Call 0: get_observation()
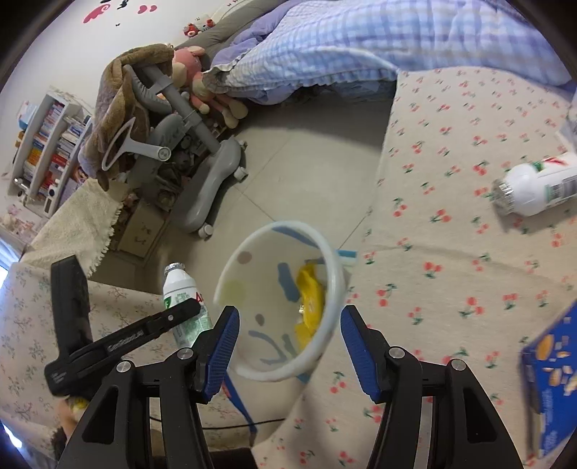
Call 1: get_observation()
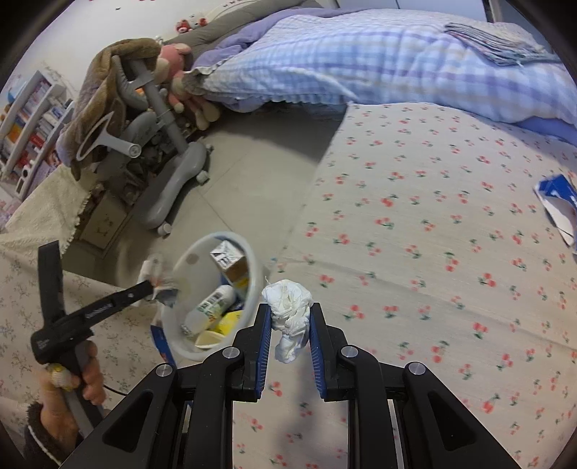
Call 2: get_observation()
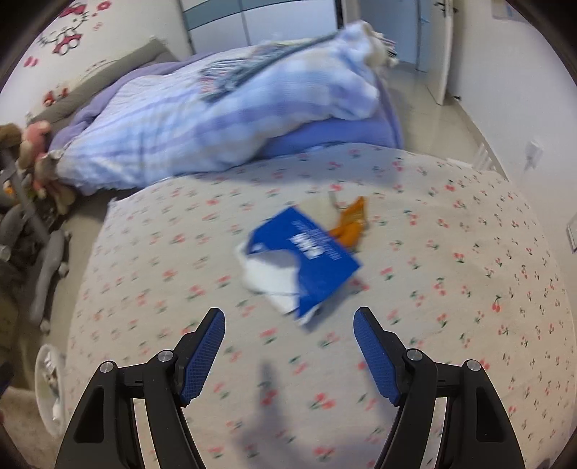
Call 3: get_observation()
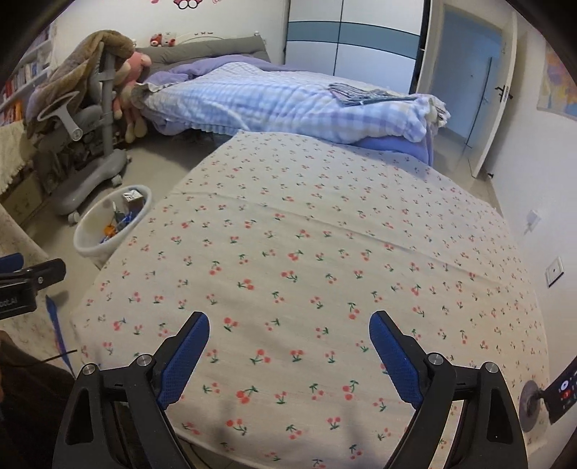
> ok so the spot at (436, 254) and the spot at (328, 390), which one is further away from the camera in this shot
The spot at (436, 254)
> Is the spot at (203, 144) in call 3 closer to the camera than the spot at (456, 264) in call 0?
Nope
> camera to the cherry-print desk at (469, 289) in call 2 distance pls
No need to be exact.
0.16 metres
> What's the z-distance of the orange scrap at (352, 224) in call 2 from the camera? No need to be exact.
0.20 metres
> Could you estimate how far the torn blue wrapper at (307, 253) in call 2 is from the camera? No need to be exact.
0.18 metres
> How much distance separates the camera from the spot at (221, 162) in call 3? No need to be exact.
0.41 metres
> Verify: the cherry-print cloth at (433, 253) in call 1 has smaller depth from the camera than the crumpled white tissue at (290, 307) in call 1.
Nope
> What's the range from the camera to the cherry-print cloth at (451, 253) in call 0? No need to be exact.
0.13 metres
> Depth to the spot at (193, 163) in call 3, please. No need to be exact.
1.01 metres
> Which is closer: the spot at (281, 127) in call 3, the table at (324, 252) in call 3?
The table at (324, 252) in call 3
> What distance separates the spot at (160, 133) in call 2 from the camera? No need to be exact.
0.31 metres
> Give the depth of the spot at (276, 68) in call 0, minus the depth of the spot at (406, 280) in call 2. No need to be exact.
0.42 metres
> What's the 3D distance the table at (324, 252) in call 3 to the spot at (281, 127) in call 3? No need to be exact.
0.46 metres
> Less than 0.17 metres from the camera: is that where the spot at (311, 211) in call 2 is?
Nope
